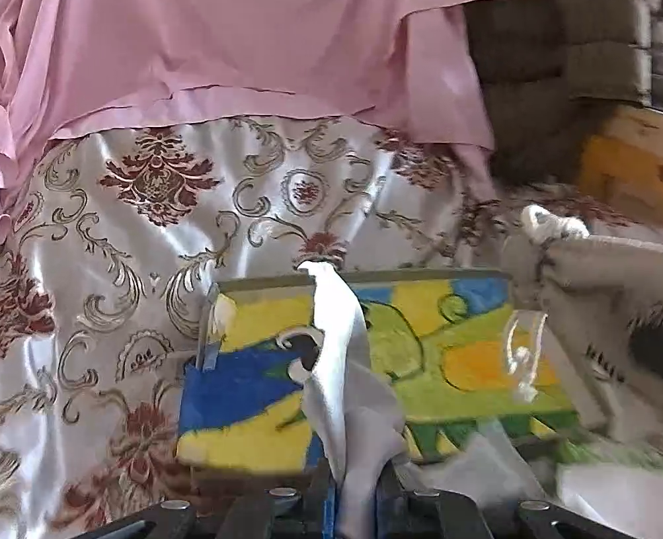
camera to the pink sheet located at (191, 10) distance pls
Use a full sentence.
The camera sees the pink sheet located at (191, 10) at a depth of 80.9 cm.

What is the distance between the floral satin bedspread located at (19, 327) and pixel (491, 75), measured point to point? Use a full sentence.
The floral satin bedspread located at (19, 327) and pixel (491, 75) sit about 75.3 cm from each other.

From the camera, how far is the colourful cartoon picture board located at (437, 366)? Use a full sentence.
The camera sees the colourful cartoon picture board located at (437, 366) at a depth of 45.2 cm.

